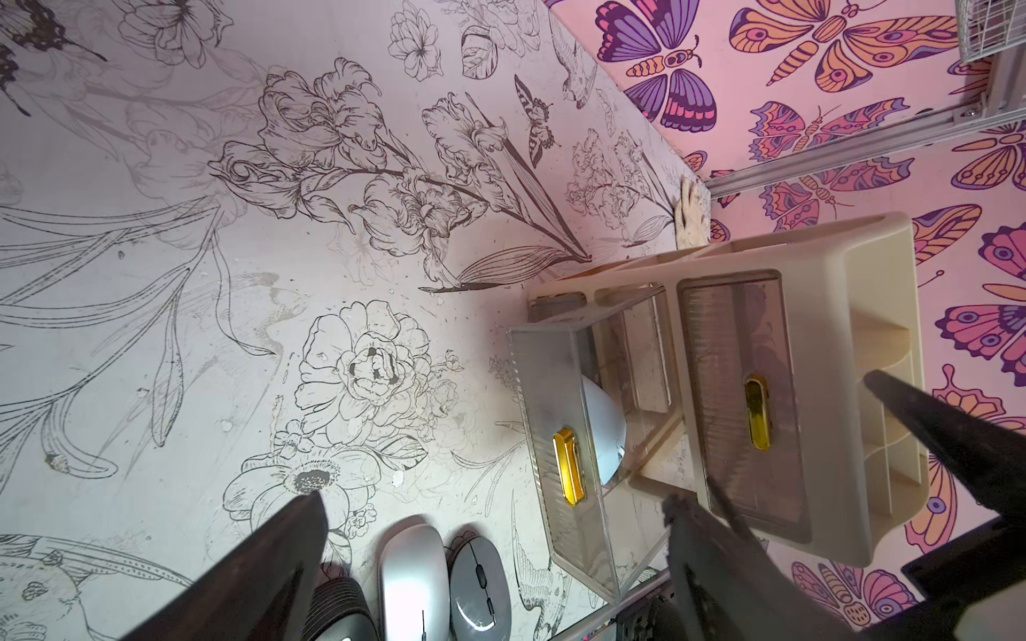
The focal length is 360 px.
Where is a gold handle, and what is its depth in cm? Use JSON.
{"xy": [564, 442], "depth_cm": 23.9}
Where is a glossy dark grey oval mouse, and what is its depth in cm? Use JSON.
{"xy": [479, 588], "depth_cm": 30.9}
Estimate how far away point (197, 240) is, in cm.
21.7
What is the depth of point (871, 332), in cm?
30.5
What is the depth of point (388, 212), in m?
0.30
